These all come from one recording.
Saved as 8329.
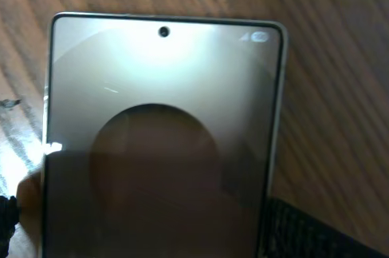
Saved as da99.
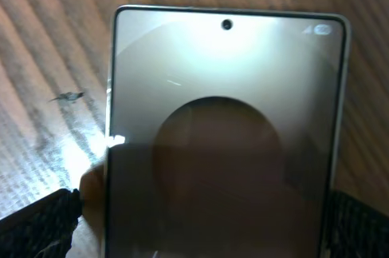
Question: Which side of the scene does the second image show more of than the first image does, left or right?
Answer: Left

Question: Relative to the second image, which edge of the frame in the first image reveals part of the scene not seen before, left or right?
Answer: Right

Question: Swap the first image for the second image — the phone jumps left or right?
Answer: Right

